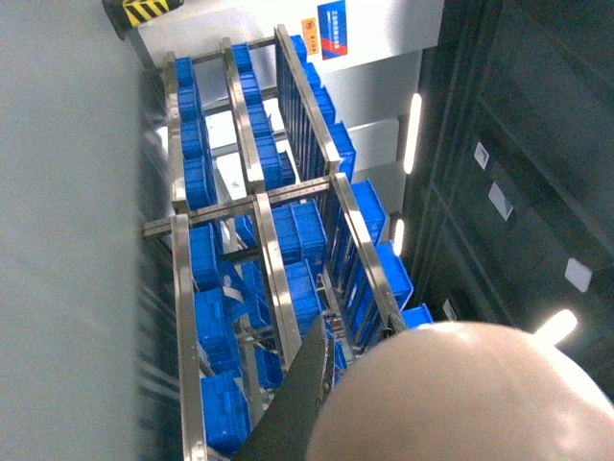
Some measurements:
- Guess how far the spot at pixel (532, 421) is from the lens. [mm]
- around 66mm
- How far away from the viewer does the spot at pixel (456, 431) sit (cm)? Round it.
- around 7cm
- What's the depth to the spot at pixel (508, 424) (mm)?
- around 66mm
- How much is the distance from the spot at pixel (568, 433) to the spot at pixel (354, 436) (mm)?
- around 36mm
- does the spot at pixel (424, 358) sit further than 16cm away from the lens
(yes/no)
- no
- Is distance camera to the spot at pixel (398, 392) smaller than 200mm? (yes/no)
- yes
